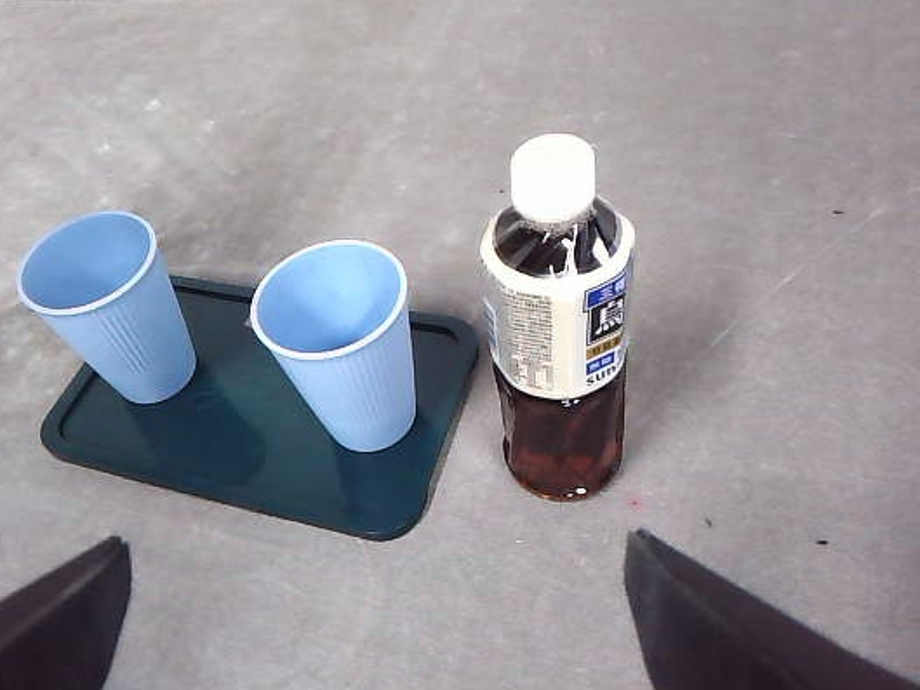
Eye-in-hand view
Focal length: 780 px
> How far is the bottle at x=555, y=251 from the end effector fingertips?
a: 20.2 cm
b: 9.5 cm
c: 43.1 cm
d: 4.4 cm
a: 20.2 cm
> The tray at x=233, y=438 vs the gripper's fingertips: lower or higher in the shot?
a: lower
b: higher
b: higher
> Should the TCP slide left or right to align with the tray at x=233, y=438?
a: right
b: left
b: left
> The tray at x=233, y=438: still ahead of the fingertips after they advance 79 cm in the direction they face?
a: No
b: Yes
a: No
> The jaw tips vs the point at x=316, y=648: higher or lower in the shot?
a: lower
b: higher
b: higher
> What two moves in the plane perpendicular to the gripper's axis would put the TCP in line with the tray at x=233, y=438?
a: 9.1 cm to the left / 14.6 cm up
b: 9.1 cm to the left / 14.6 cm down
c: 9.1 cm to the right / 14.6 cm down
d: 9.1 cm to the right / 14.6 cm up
b: 9.1 cm to the left / 14.6 cm down
